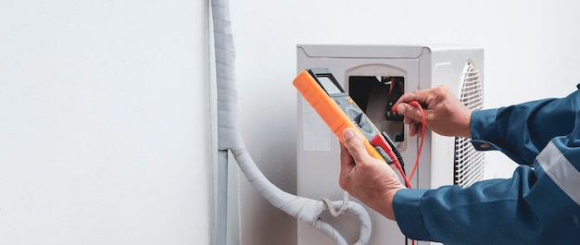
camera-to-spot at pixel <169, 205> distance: 1.59 metres
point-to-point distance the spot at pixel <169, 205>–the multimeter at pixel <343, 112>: 0.30 metres
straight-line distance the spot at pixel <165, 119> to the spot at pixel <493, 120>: 0.52 metres
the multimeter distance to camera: 1.49 metres
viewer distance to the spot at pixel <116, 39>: 1.43 metres
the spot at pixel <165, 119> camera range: 1.56 metres
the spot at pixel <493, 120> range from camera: 1.72 metres
